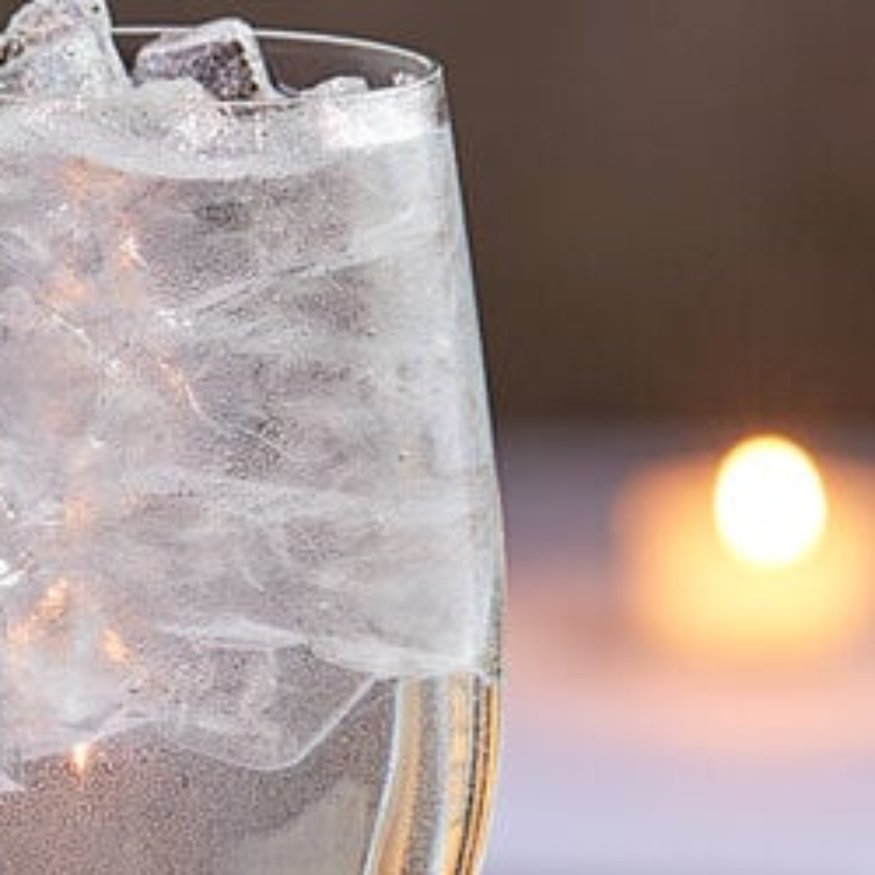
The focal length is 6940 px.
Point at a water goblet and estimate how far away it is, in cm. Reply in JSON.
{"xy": [152, 712], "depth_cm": 79.0}
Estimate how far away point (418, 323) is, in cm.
79.0
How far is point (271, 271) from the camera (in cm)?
77.7
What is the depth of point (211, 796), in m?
0.794
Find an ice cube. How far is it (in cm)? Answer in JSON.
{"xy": [208, 57], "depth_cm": 79.0}
